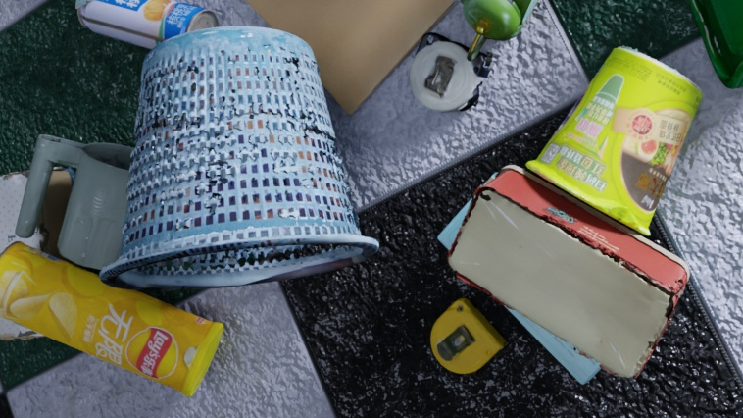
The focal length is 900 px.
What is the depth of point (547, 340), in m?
0.733
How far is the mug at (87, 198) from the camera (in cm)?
87.4
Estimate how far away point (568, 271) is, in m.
0.641
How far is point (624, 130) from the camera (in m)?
0.664
